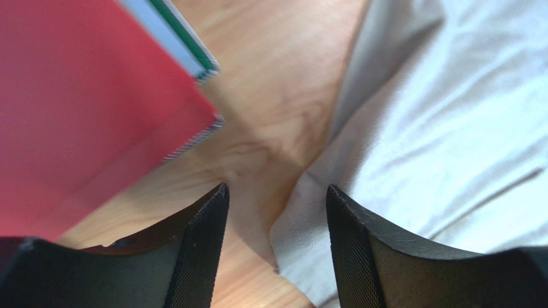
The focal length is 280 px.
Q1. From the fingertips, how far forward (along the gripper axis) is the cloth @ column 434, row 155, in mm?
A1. 38mm.

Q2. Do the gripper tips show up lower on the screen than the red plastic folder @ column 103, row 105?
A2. Yes.

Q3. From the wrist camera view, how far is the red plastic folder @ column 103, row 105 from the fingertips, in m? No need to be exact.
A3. 0.09m.

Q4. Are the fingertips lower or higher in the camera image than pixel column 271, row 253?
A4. Higher.

